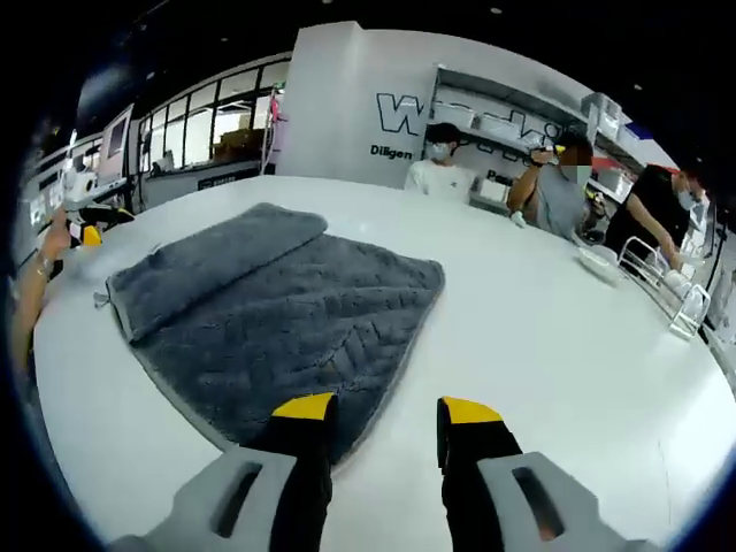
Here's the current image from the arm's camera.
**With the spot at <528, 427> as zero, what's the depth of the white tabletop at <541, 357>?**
6.9 cm.

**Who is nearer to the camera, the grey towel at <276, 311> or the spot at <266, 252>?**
The grey towel at <276, 311>.

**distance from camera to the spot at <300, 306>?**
21.6 cm.

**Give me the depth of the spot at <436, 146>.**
131.0 cm.

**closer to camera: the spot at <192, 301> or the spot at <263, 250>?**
The spot at <192, 301>.

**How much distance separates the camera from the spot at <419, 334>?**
21.8 cm.

